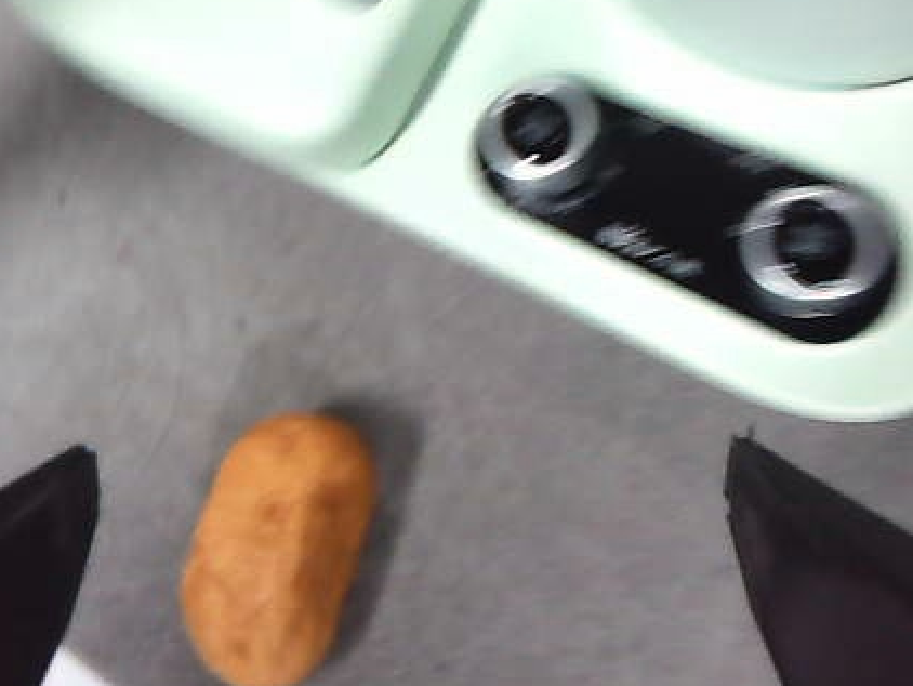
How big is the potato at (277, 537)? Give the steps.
True span ≈ 9.0 cm
Edges: (231, 683), (318, 414)
Apparent span = √((318 - 231)² + (683 - 414)²) = 283 px
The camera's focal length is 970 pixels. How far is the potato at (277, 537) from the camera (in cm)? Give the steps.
Depth = focal length × true span / apparent span = 970 × 9.0 / 283 = 30.8 cm
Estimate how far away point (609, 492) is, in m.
0.336
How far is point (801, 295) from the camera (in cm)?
26.6
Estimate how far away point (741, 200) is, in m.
0.292
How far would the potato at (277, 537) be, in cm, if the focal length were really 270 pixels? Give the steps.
Depth = focal length × true span / apparent span = 270 × 9.0 / 283 = 8.6 cm
